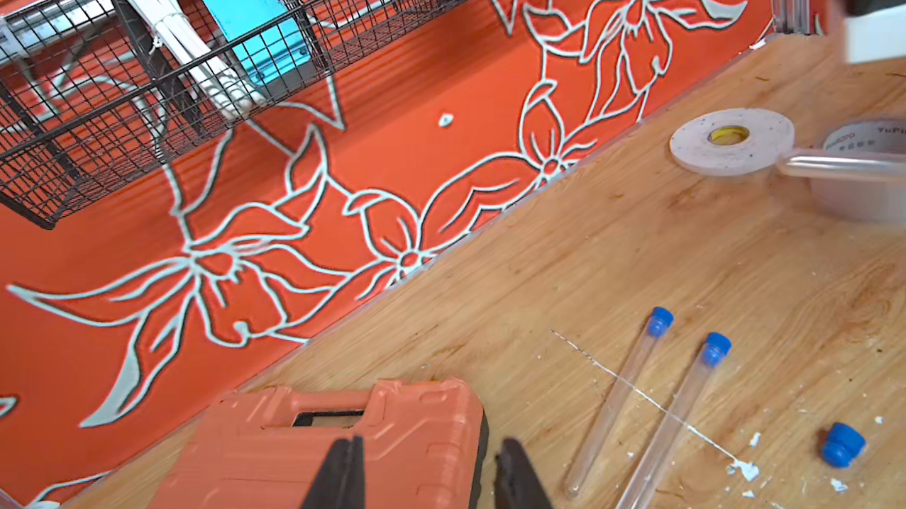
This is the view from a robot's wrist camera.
Question: What's the move from fingertips to the test tube seen at (636, 498), per gripper axis?
A) left 12.8 centimeters, then down 21.1 centimeters, then forward 12.6 centimeters
B) left 12.8 centimeters, then up 21.1 centimeters, then forward 12.6 centimeters
C) right 12.8 centimeters, then up 21.1 centimeters, then forward 12.6 centimeters
D) right 12.8 centimeters, then down 21.1 centimeters, then forward 12.6 centimeters
Answer: D

Question: how far till the fingertips are even with the blue stopper seen at (844, 445)
A) 11.9 centimeters
B) 3.7 centimeters
C) 6.6 centimeters
Answer: A

Question: Is the blue stopper seen at (844, 445) left or right of the gripper, and by how much?
A) left 23.4 centimeters
B) right 23.4 centimeters
Answer: B

